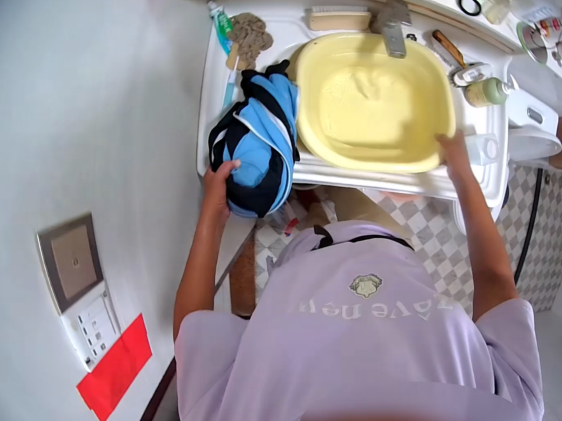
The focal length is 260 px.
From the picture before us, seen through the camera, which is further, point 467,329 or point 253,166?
point 253,166

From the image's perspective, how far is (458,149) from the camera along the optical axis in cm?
40.9

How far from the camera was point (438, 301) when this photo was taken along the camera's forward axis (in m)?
0.21

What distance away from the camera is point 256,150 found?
1.487ft

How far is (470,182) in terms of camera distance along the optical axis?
371mm

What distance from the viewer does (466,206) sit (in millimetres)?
376

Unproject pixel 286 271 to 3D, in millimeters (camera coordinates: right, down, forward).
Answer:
(7, 84, 345)

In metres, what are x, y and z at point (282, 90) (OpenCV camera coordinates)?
(0.000, -0.234, 0.458)

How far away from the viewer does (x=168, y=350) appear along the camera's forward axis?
1.253 feet

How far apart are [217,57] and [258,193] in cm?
36.9

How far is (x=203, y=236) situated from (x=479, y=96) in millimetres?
707

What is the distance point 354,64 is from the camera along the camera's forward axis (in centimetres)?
55.5

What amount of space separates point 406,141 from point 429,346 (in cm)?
53.3

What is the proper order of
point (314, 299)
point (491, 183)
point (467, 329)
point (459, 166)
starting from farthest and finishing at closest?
point (491, 183) → point (459, 166) → point (314, 299) → point (467, 329)

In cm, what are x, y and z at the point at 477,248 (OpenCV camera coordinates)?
(34.2, 6.0, 34.3)

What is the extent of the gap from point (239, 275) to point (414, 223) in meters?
1.12

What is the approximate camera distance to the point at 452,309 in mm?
199

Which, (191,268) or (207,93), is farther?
(207,93)

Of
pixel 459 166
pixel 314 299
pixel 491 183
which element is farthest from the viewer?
pixel 491 183

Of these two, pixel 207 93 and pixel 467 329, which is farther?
pixel 207 93

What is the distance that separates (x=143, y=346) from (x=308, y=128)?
0.50 metres

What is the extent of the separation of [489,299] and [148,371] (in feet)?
1.88

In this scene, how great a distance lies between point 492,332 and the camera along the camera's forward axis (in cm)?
19.4
